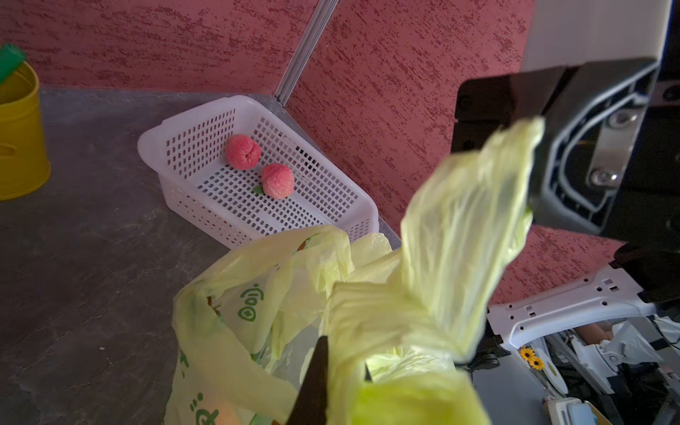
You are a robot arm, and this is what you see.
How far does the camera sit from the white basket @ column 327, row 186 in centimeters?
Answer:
52.4 cm
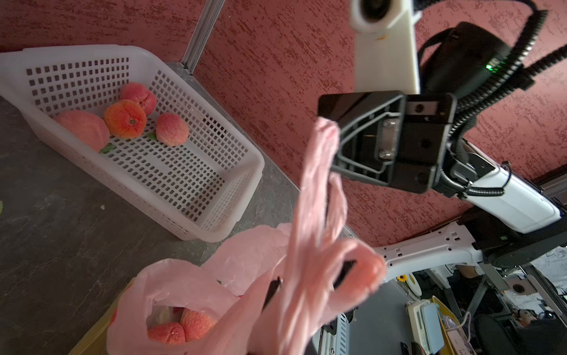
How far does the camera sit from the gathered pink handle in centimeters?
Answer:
5.6 cm
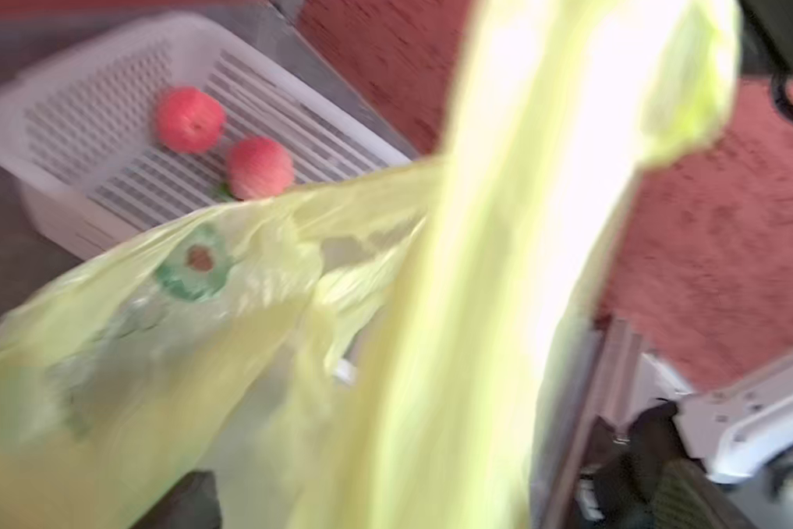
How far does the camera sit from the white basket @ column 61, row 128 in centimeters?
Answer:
41.1 cm
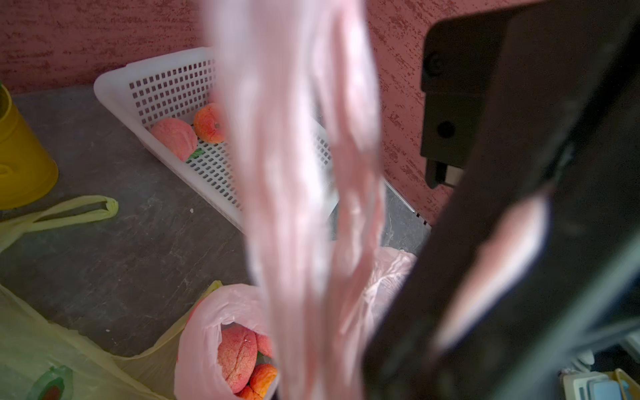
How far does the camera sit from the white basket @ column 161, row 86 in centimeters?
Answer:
36.9 cm
